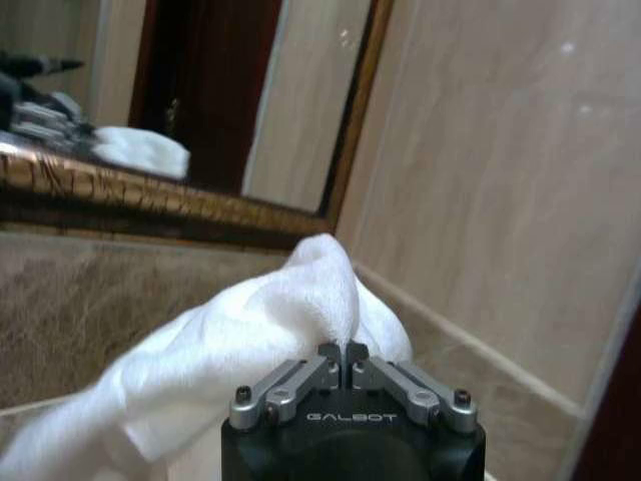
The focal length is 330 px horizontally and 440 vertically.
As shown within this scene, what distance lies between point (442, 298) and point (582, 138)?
245mm

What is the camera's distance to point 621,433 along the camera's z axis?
1.204ft

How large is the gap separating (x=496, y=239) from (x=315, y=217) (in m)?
0.268

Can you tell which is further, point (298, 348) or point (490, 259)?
point (490, 259)

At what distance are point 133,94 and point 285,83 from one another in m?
0.824

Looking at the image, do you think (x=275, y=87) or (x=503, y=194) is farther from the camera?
(x=275, y=87)

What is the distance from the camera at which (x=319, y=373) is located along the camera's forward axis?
158 millimetres

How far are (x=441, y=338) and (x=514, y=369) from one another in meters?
0.101

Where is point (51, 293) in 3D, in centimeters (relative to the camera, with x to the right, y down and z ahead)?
(-23.7, 3.1, 28.3)

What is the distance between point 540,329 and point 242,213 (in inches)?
16.06

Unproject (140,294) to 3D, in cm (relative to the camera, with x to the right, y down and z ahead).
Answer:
(-19.1, 3.8, 34.0)

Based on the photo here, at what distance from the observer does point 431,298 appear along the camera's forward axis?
0.531m

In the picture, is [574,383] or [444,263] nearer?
[574,383]

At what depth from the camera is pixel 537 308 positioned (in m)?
0.440

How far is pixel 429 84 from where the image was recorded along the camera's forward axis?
555mm

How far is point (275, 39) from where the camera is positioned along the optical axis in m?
0.787

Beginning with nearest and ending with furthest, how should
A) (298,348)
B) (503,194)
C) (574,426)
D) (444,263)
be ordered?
1. (298,348)
2. (574,426)
3. (503,194)
4. (444,263)

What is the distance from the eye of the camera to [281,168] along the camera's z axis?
29.39 inches

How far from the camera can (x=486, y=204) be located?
0.489 metres

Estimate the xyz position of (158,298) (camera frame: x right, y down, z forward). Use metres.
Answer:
(-0.179, 0.043, 0.354)

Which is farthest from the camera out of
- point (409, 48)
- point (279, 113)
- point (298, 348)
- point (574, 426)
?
point (279, 113)

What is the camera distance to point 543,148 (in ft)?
1.470

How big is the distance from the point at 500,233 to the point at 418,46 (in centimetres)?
28.4
